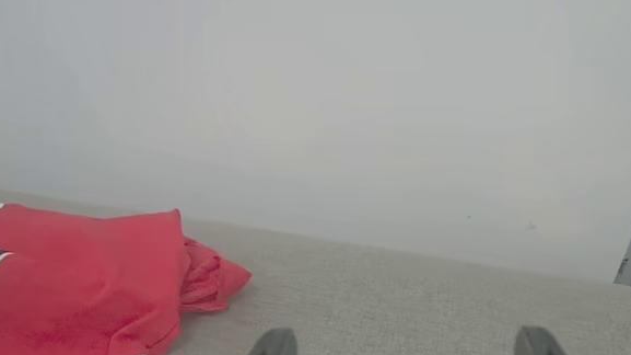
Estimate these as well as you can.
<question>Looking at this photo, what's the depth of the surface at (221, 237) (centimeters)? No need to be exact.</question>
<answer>42</answer>
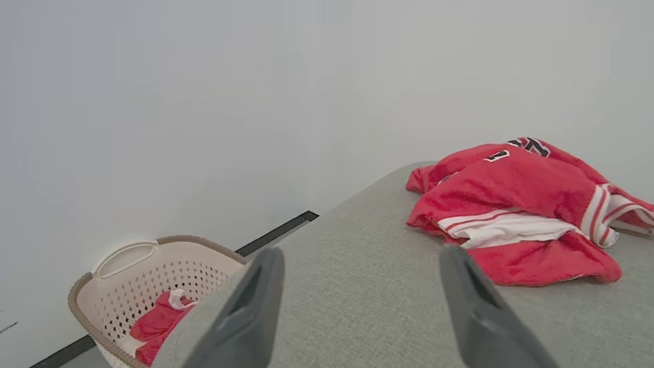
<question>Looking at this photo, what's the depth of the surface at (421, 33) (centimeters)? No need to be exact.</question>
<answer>76</answer>
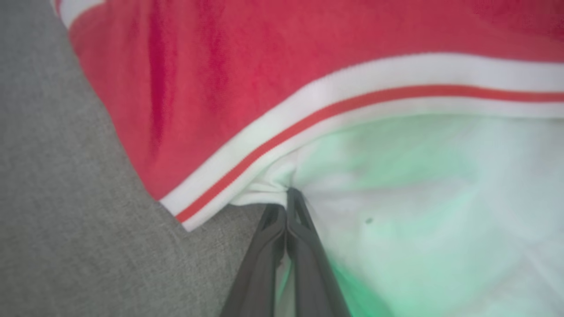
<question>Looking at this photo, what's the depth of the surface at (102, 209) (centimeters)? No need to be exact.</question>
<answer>8</answer>
